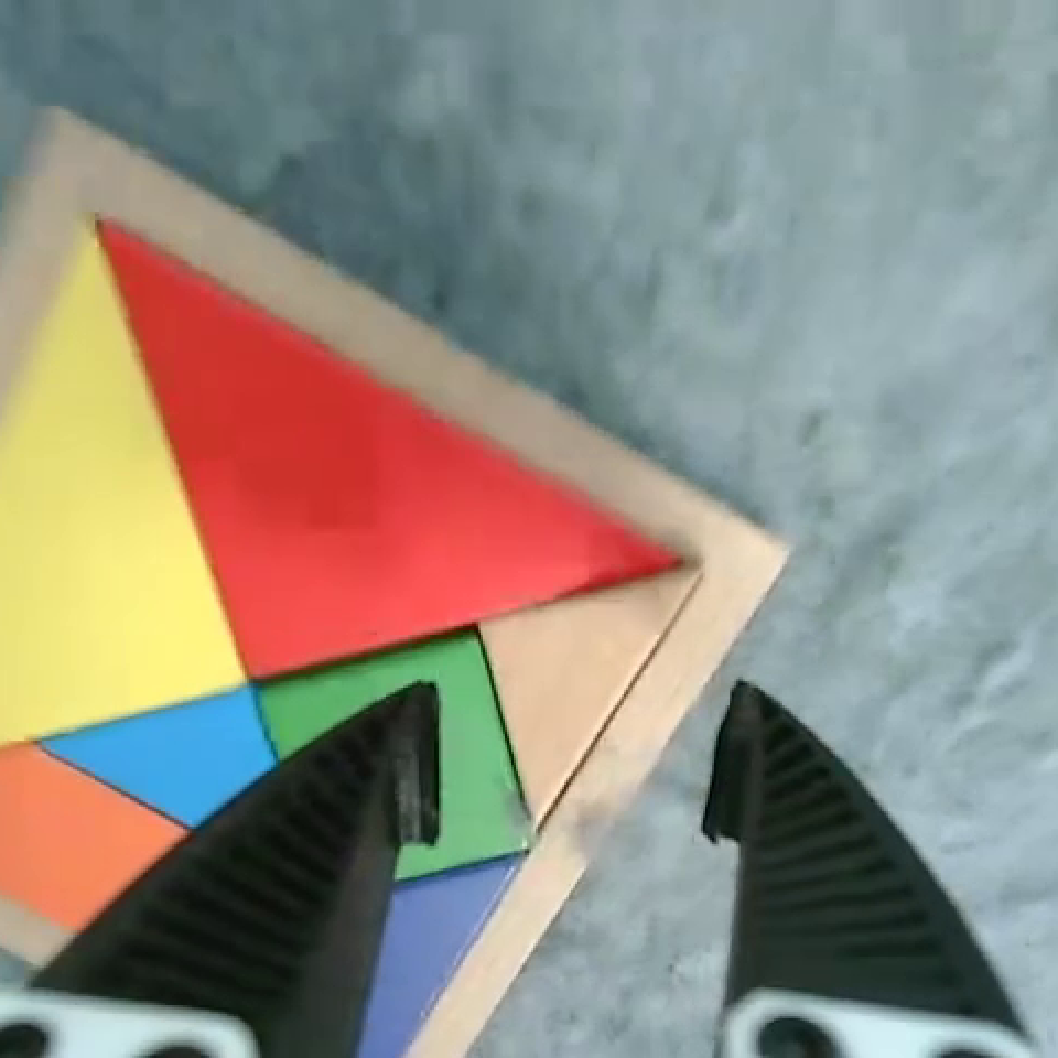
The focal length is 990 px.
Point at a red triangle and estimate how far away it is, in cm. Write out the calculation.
Position in the image: (362, 527)
Edges: (238, 648), (391, 388)
Size in the image = sqrt((391 - 238)^2 + (648 - 388)^2) = 302 px
Real size ≈ 4.6 cm
Depth = focal length * real size / size in the image = 990 * 4.6 / 302 = 15.1 cm
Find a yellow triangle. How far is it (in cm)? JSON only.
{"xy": [65, 607], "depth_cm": 15.0}
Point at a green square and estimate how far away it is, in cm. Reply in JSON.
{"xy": [486, 825], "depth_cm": 15.7}
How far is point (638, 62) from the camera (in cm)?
14.2
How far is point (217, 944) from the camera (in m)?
0.082
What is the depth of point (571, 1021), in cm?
17.3
